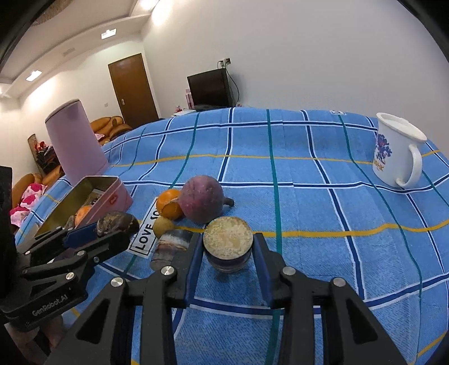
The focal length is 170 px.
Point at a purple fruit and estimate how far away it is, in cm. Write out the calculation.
Location: (201, 199)
Edges: (183, 212), (220, 185)
Size in pixels = sqrt((220 - 183)**2 + (212 - 185)**2) = 46 px
Actual size ~ 4.8 cm
Distance = focal length * actual size / size in pixels = 170 * 4.8 / 46 = 17.7 cm
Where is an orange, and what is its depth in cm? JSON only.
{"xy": [167, 208], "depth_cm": 18.6}
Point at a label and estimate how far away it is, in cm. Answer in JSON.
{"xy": [144, 243], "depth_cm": 18.2}
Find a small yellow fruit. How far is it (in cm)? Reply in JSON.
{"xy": [162, 225], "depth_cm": 17.2}
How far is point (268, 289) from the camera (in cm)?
7.0
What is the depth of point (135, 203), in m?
0.245
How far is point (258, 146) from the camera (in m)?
0.305
